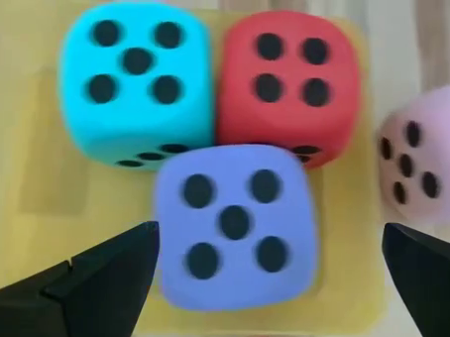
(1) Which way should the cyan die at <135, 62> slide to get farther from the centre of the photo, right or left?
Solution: left
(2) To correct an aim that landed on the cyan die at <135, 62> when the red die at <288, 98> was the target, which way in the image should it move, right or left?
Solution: right
